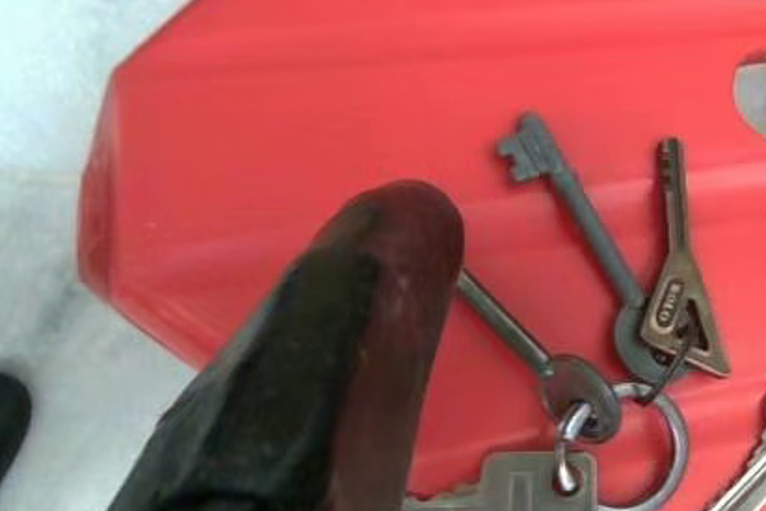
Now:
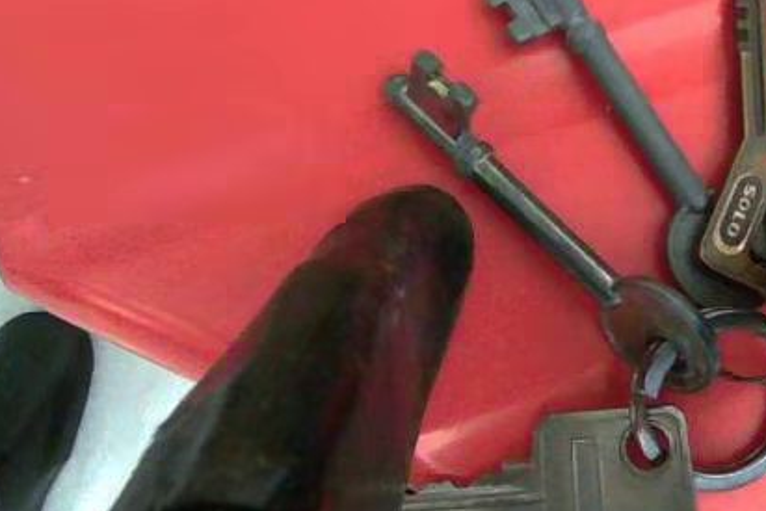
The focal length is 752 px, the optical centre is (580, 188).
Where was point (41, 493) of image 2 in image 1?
out of view
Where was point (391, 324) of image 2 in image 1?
on the gripper
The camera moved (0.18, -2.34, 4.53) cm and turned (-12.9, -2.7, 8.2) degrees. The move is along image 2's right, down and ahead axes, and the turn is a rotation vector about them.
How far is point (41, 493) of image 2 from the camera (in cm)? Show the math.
In image 1: out of view, so can't triangulate
Depth ~ 50.6 cm
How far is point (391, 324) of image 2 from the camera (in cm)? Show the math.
In image 1: it moves with the camera, so can't triangulate
Depth ~ 7.1 cm
